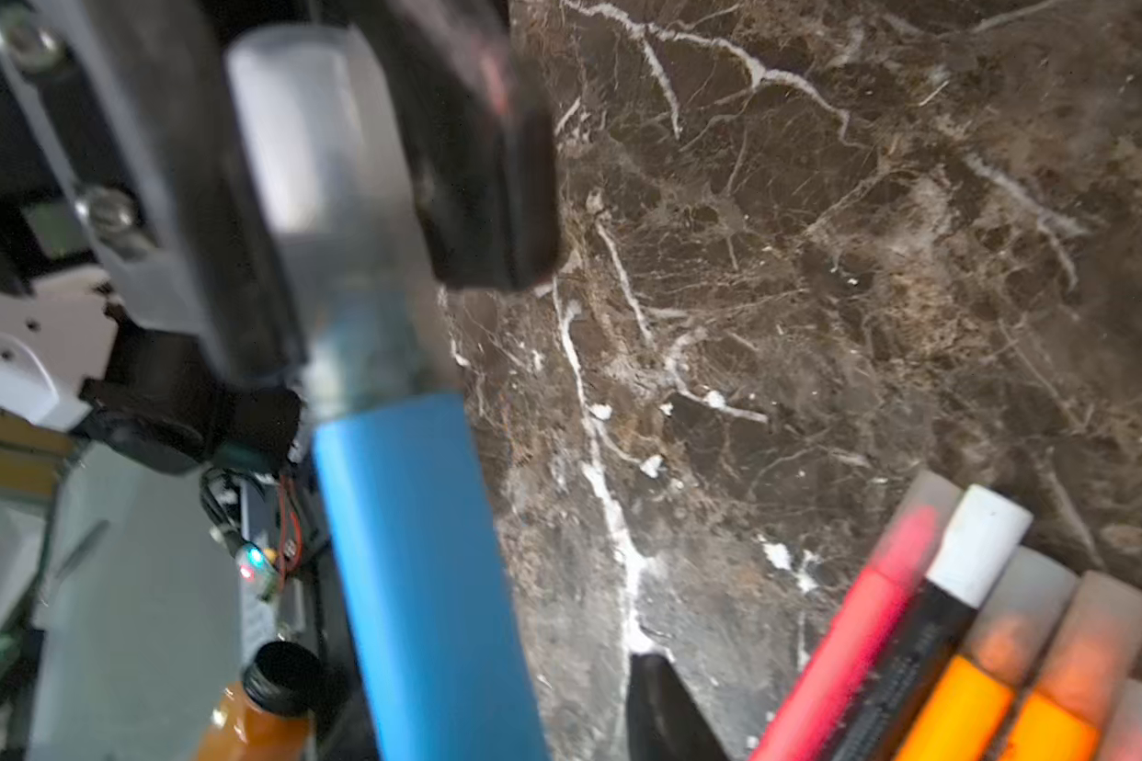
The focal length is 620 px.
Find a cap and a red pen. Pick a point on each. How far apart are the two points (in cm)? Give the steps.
Cap: pixel (1010, 631), depth ≈ 17.7 cm
Red pen: pixel (789, 750), depth ≈ 20.1 cm
Gap in the image plane ≈ 7.1 cm
Depth gap = 20.1 − 17.7 = 2.4 cm
Total distance = √(gap in the image plane² + depth gap²) = √(7.1² + 2.4²) = 7.5 cm
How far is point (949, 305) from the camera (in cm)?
22.3
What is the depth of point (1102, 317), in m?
0.194
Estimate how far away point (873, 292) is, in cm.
24.1
